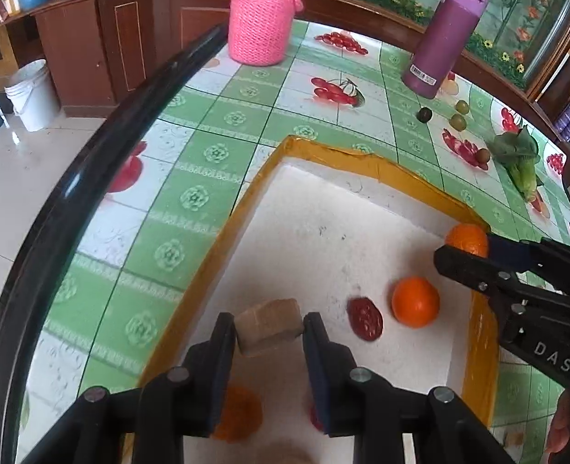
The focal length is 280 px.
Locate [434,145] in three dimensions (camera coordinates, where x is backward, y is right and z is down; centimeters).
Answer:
(-30.3, 18.6, -10.8)

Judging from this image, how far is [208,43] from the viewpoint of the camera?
0.319 m

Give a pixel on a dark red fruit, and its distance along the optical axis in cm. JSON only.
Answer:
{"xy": [364, 319], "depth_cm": 16.2}

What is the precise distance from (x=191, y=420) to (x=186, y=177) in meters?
0.183

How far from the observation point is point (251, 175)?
219mm

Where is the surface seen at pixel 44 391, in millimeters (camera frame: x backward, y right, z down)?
(-106, -150, 98)

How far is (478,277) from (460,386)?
0.090 metres

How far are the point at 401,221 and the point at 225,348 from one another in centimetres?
18.8

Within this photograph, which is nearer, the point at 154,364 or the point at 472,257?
the point at 154,364

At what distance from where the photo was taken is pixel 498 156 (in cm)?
33.4

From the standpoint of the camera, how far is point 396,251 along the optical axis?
8.19 inches

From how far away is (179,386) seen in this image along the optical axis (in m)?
0.064

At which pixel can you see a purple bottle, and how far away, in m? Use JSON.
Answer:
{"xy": [443, 37], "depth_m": 0.285}

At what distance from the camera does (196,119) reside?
9.47 inches

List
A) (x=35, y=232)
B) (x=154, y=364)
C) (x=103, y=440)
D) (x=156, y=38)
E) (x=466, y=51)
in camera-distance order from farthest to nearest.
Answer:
(x=156, y=38) → (x=466, y=51) → (x=35, y=232) → (x=154, y=364) → (x=103, y=440)

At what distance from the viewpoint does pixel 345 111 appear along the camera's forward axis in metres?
0.292

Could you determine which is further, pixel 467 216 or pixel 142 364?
pixel 467 216

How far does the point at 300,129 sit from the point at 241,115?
0.191ft

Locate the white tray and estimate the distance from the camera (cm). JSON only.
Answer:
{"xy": [308, 215], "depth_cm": 20.7}

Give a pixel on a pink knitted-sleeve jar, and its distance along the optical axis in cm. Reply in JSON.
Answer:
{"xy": [263, 14], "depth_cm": 24.7}

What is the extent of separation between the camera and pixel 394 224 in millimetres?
221
